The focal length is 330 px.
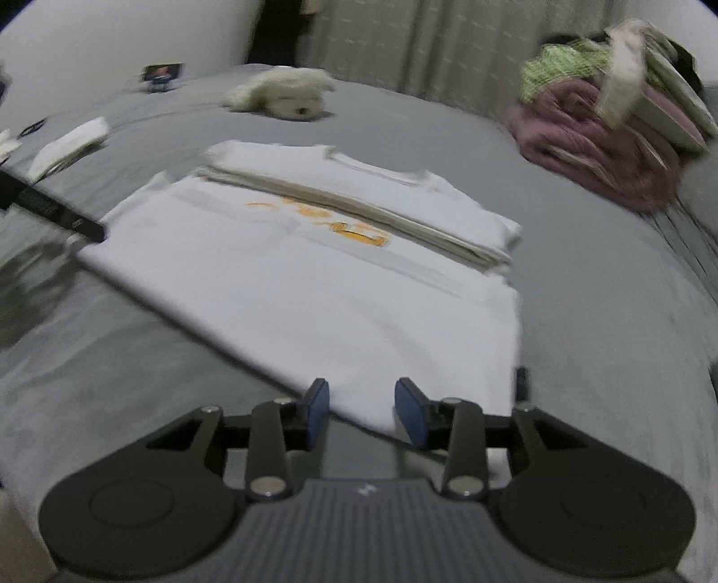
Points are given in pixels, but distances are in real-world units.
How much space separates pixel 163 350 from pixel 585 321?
0.343 m

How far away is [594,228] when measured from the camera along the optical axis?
0.482 meters

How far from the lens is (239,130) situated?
1.620 feet

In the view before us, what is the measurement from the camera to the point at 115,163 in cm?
34.2

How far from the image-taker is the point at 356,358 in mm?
188

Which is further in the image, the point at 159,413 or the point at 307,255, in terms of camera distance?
the point at 307,255

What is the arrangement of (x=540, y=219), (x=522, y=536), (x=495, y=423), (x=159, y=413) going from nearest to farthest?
(x=522, y=536) < (x=495, y=423) < (x=159, y=413) < (x=540, y=219)

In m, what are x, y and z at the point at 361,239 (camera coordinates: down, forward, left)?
(-0.059, 0.278, 0.004)

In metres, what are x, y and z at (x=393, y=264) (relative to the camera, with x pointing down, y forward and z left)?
(-0.034, 0.258, -0.021)

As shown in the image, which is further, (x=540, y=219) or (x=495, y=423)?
(x=540, y=219)

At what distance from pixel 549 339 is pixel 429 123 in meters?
0.782

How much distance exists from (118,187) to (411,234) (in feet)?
1.133

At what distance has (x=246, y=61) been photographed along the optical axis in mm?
1949

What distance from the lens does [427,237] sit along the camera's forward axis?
0.295 meters

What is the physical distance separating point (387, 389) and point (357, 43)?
2.669 metres

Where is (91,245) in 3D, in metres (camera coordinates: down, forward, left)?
(-0.055, 0.209, 0.234)

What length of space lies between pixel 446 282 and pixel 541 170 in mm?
693

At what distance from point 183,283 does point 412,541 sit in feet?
0.703

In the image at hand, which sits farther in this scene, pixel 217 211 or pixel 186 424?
pixel 217 211

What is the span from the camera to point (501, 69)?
68.77 inches

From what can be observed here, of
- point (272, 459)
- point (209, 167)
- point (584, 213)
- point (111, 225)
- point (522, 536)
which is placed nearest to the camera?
point (522, 536)

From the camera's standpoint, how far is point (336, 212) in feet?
0.997

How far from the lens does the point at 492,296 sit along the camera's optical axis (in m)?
0.243
